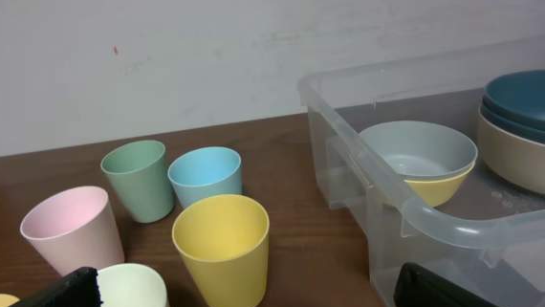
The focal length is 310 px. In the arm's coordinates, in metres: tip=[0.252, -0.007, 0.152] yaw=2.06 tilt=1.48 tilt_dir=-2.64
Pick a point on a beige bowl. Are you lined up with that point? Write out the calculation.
Beige bowl: pixel (507, 142)
Where the gripper would land if lowered straight down: below the image
Gap right in the image ≈ 0.257 m
Gap up in the image ≈ 0.213 m
Image right, in the arm's axes = (cos(yaw), sin(yaw)) = (cos(2.06), sin(2.06)) = (-0.470, 0.883)
Image up, in the arm's axes = (-sin(yaw), cos(yaw)) = (-0.883, -0.470)
Move = gap right · image right + gap up · image up = 0.257 · (-0.470, 0.883) + 0.213 · (-0.883, -0.470) = (-0.309, 0.127) m
New position = tip + move = (0.252, -0.007) + (-0.309, 0.127) = (-0.057, 0.120) m
Length of the move = √((-0.309)² + 0.127²) = 0.334 m
Lined up (within 0.02 m)? 0.334 ≥ 0.02, so no
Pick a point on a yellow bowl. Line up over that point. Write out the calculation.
Yellow bowl: pixel (435, 188)
Where the gripper would land if lowered straight down: below the image
Gap right in the image ≈ 0.175 m
Gap up in the image ≈ 0.180 m
Image right, in the arm's axes = (cos(yaw), sin(yaw)) = (cos(2.06), sin(2.06)) = (-0.470, 0.883)
Image up, in the arm's axes = (-sin(yaw), cos(yaw)) = (-0.883, -0.470)
Move = gap right · image right + gap up · image up = 0.175 · (-0.470, 0.883) + 0.180 · (-0.883, -0.470) = (-0.241, 0.070) m
New position = tip + move = (0.252, -0.007) + (-0.241, 0.070) = (0.011, 0.063) m
Length of the move = √((-0.241)² + 0.070²) = 0.251 m
Lined up to begin with (within 0.02 m)? 0.251 ≥ 0.02, so no
